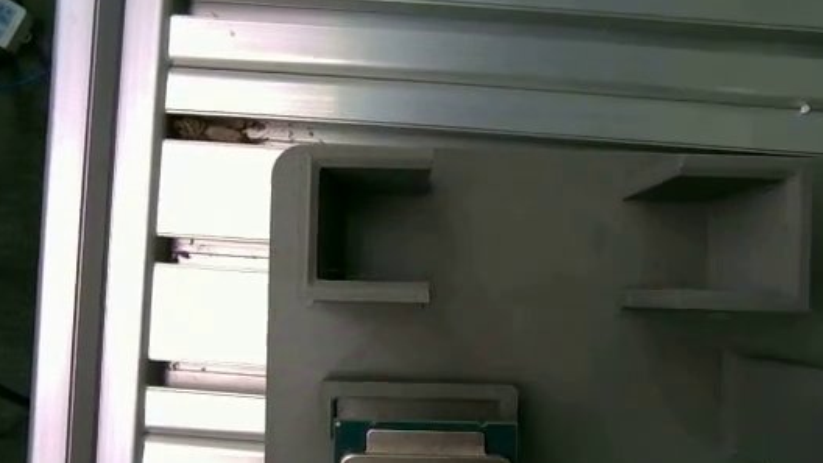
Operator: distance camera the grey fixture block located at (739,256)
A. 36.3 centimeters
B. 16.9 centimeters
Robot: B
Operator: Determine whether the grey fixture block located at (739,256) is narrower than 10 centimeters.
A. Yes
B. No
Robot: A
